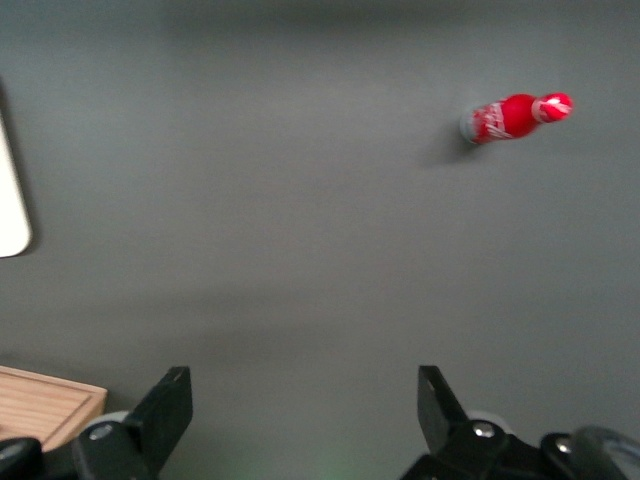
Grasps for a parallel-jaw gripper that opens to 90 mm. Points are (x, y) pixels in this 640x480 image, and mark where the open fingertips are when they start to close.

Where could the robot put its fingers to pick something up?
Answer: [[535, 134], [538, 88]]

